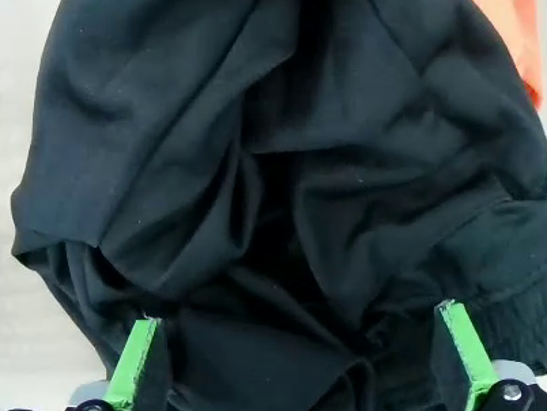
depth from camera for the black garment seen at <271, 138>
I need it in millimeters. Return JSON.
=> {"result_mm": 121}
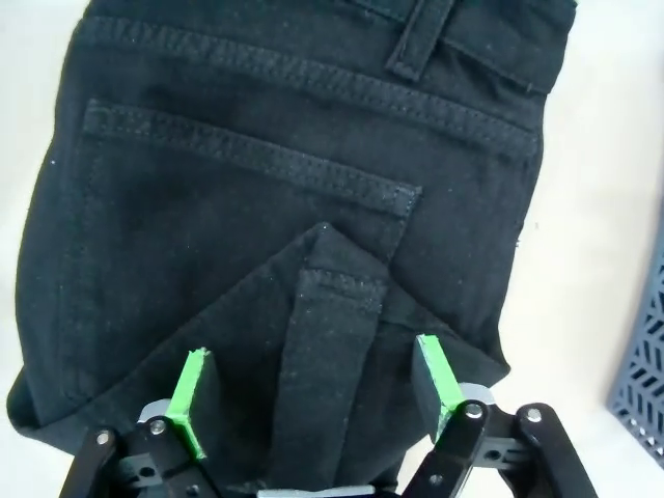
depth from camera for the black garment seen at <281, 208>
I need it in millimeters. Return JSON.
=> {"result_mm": 143}
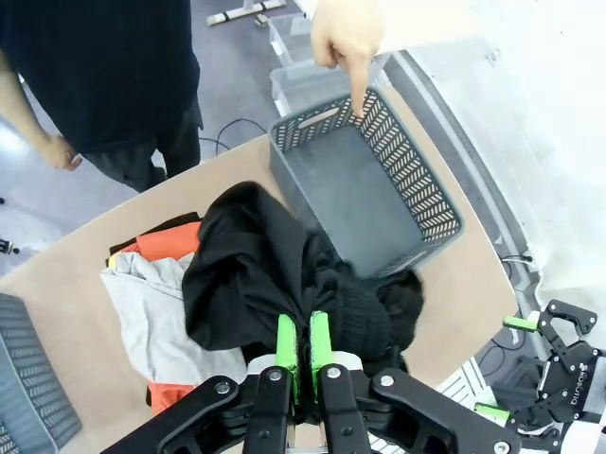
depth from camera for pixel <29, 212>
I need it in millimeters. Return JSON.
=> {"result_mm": 1299}
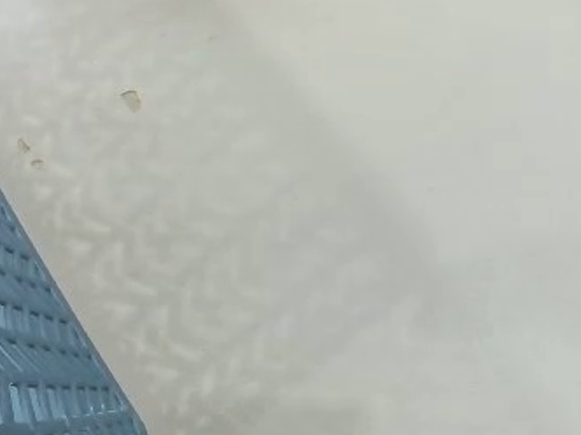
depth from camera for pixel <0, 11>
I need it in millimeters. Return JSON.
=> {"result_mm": 317}
